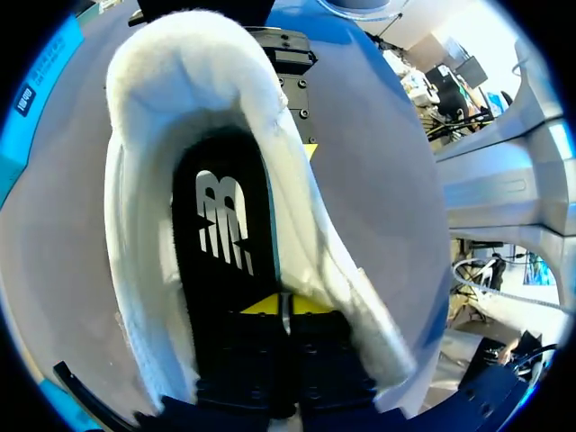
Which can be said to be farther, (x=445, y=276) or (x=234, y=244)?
(x=445, y=276)

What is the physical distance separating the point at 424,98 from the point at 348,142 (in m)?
2.071

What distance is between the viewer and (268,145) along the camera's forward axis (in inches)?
2.96

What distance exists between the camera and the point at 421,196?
0.204m

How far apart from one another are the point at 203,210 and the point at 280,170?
0.173 feet

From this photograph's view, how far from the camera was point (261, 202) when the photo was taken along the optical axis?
109mm

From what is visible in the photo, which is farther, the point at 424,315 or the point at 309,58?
the point at 424,315

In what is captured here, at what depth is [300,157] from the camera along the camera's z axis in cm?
7.6

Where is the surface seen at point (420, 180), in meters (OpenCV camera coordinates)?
(0.180, -0.054, 0.205)

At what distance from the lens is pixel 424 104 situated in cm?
136.0

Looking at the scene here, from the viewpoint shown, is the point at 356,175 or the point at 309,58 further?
the point at 356,175

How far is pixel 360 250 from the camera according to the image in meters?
0.170

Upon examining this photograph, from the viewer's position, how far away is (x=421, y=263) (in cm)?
19.7

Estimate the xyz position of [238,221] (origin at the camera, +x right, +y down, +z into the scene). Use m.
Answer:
(-0.028, 0.001, 0.108)

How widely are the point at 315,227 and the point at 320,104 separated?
0.489 ft

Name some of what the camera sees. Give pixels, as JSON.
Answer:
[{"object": "insole", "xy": [220, 226]}]

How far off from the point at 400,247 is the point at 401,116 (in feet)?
0.608

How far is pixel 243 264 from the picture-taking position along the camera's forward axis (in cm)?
10.7
